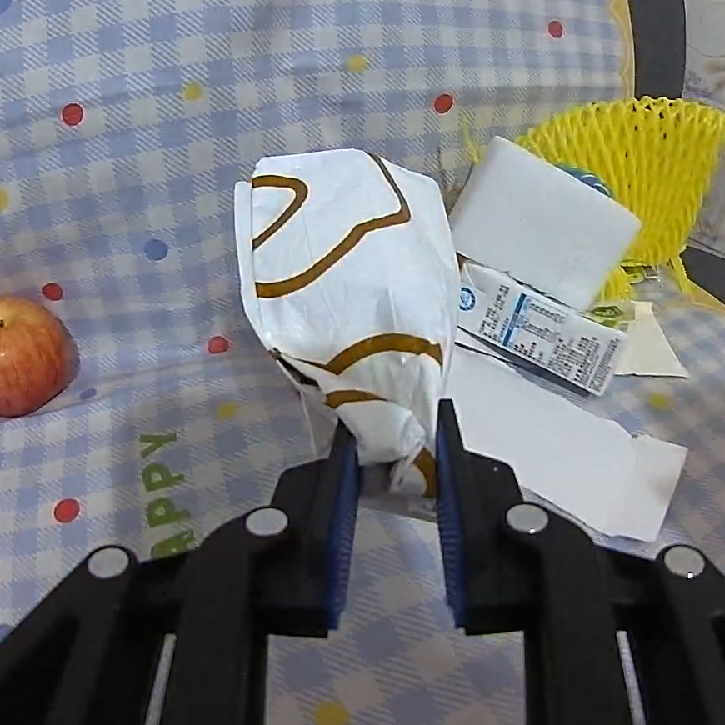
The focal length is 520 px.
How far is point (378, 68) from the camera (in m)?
0.313
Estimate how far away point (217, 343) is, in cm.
34.5
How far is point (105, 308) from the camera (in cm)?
30.2
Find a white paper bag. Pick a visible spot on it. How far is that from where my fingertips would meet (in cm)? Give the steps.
Where the fingertips would meet: pixel (392, 434), depth ≈ 13.1 cm
White paper bag: pixel (350, 289), depth ≈ 12.9 cm
Forward = object depth − fingertip depth = 12.9 − 13.1 = -0.2 cm
Right of the fingertips ≈ -1.1 cm
Down from the fingertips ≈ -3.8 cm
Straight-line distance = √(forward² + right² + down²) = √((-0.2)² + (-1.1)² + (-3.8)²) = 4.0 cm
